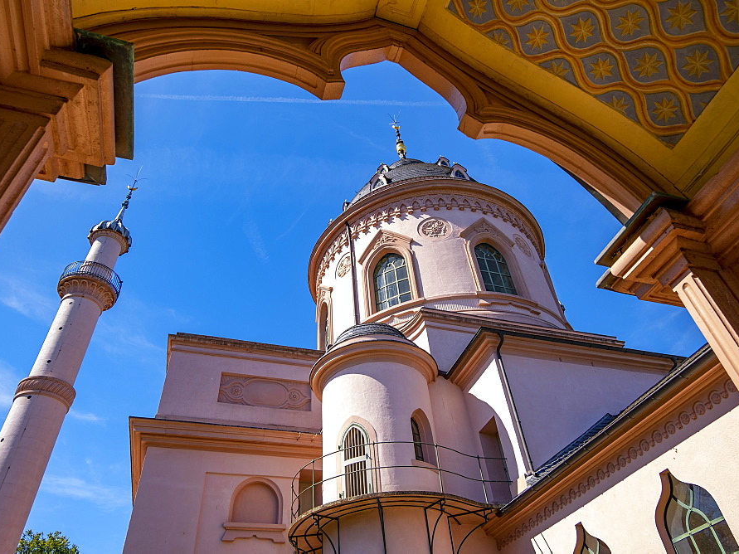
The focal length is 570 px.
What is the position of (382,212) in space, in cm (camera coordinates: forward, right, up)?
(2000, 46, 224)

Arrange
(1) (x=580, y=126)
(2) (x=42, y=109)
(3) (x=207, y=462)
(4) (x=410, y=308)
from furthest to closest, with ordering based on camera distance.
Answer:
(4) (x=410, y=308)
(3) (x=207, y=462)
(1) (x=580, y=126)
(2) (x=42, y=109)

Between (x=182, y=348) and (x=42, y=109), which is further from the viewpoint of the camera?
(x=182, y=348)

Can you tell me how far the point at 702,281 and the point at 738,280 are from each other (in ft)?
0.78

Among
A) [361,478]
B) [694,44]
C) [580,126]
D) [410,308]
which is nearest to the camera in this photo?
[694,44]

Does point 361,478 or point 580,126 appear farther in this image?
point 361,478

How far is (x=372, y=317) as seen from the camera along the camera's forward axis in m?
17.6

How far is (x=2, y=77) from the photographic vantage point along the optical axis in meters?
2.83

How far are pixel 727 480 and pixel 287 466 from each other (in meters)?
9.93

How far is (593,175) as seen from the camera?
4766 millimetres

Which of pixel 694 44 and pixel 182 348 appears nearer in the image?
pixel 694 44

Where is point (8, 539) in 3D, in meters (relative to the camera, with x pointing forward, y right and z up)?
(14.75, -9.31, -6.78)

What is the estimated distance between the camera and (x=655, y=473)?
25.1 feet

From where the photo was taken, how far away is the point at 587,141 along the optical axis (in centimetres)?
475

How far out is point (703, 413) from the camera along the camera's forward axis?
23.6ft

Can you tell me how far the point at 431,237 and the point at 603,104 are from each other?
14132 mm

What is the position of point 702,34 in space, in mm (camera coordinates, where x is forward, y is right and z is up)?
(3896, 2255, 1641)

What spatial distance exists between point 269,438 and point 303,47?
1146 cm

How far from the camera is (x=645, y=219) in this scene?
3979mm

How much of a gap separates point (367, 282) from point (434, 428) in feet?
23.4

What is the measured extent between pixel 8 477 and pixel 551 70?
1724 centimetres

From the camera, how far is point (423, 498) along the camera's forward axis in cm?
983

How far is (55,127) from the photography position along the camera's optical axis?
9.68ft
